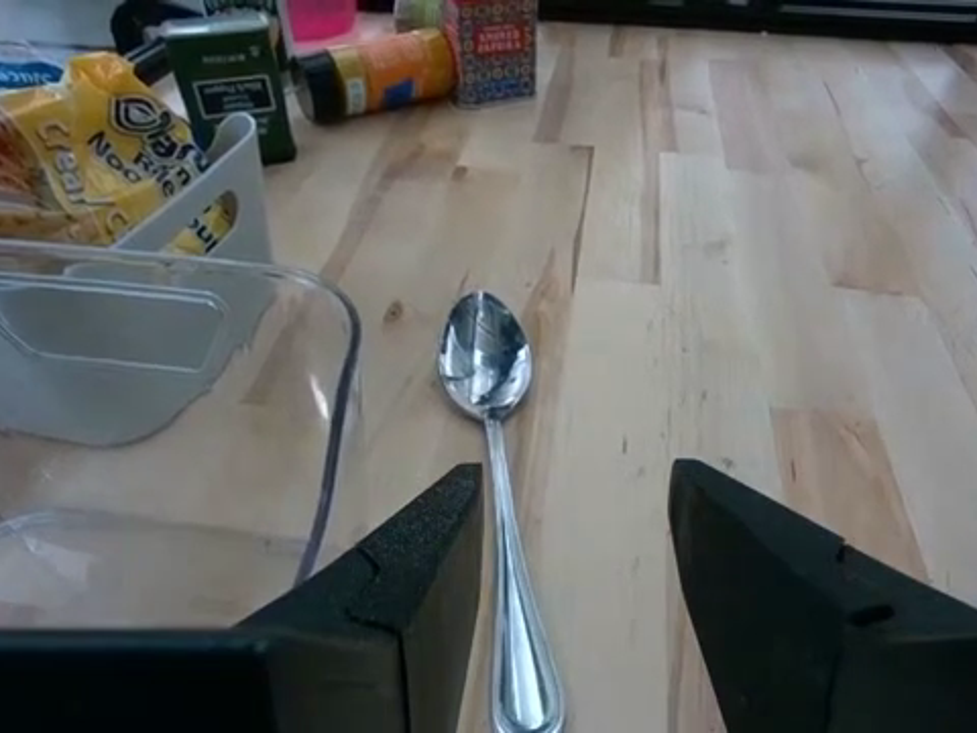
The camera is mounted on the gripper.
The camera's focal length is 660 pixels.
Along the gripper's pointing direction, the spoon at (x=483, y=359) lies ahead of the fingertips by 15.8 cm.
With the gripper as reference, the spoon at (x=483, y=359) sits to the left.
